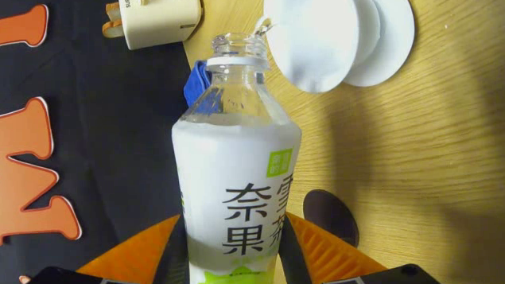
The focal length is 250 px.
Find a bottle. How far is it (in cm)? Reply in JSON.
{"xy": [234, 132], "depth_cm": 9.6}
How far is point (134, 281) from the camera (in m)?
0.073
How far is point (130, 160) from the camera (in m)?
0.545
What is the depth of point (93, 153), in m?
0.512
